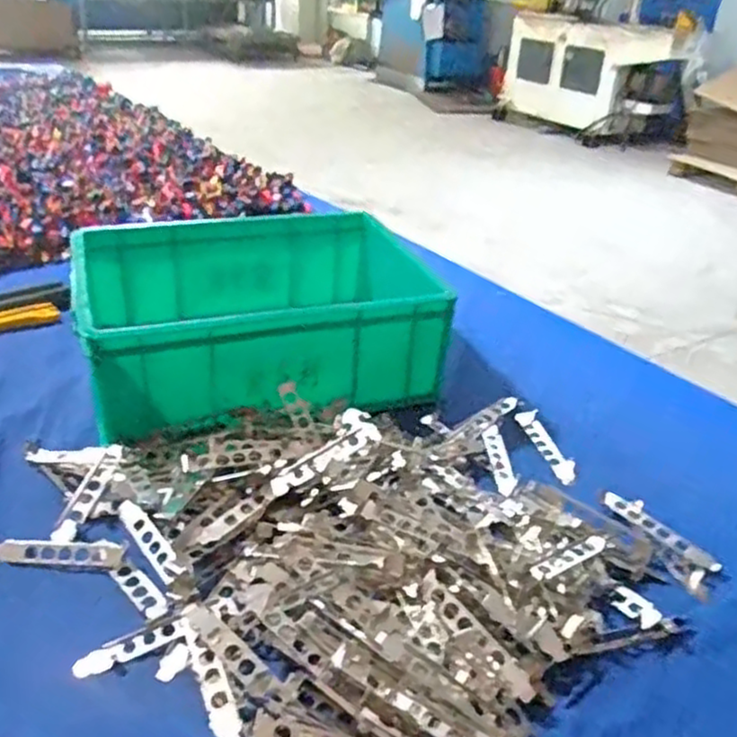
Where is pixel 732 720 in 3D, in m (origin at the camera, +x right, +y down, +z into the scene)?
(0.269, 0.260, 0.530)

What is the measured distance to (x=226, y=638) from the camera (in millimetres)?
546

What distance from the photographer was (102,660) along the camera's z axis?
0.542 meters

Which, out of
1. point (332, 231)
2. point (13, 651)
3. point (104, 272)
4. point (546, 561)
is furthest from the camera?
point (332, 231)

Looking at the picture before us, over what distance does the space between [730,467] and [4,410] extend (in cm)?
82.3

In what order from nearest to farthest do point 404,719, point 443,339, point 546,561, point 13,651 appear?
point 404,719, point 13,651, point 546,561, point 443,339

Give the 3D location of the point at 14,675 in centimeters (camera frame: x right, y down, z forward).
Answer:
(-26.5, 23.0, 53.7)

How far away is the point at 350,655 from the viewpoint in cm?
51.9

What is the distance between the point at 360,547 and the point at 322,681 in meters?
0.120

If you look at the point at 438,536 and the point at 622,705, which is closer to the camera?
the point at 622,705

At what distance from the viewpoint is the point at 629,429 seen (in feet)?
2.825

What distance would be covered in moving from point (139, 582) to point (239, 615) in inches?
4.07

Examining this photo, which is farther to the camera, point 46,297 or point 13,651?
point 46,297

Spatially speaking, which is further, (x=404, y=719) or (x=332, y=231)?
(x=332, y=231)

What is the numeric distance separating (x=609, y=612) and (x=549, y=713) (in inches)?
4.42

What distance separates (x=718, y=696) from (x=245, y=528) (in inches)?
15.98

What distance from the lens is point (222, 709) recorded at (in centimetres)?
50.2

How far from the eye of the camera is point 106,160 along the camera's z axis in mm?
1741

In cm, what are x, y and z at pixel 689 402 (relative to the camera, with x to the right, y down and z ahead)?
(41.6, 4.4, 92.8)

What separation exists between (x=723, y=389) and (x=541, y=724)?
2468 mm

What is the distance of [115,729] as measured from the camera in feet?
1.639

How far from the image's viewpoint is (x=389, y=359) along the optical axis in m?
0.837

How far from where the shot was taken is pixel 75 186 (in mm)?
1527
